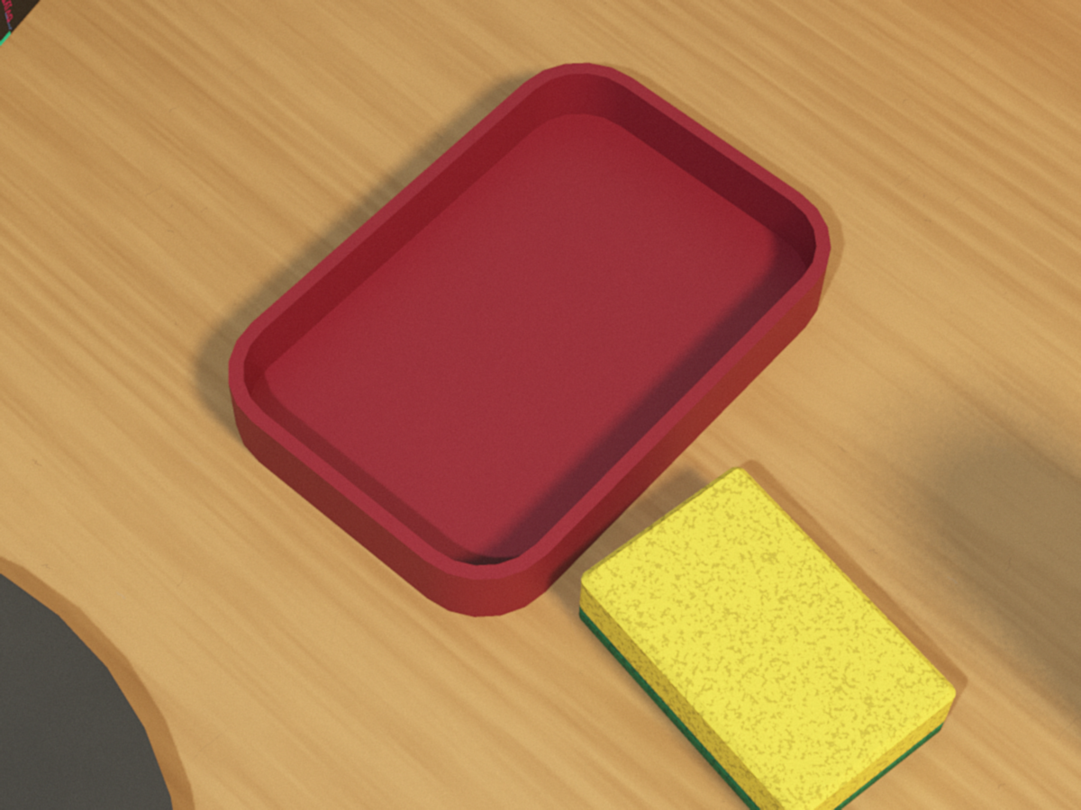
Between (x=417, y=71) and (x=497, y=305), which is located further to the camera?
(x=417, y=71)

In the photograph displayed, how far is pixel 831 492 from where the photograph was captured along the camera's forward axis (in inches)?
26.99

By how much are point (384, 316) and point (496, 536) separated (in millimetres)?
83

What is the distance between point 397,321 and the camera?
2.329 ft

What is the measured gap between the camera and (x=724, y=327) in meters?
0.71

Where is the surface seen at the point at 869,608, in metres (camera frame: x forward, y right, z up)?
(0.638, 0.090, -0.055)

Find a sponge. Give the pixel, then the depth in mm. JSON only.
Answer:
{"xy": [763, 651], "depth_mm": 631}

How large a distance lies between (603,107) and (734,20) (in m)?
0.06

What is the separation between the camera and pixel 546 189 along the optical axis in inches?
29.00

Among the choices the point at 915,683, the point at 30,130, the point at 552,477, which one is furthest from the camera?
the point at 30,130

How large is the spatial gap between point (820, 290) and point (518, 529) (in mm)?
119

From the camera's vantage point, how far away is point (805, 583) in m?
0.64

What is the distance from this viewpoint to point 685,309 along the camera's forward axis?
71.4cm

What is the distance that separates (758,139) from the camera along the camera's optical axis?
2.468ft

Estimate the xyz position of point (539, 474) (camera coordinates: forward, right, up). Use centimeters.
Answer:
(68.3, 0.0, -2.0)

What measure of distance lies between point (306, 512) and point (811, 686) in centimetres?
15.6

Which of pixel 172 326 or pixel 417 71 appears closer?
pixel 172 326

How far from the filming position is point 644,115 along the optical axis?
736 mm
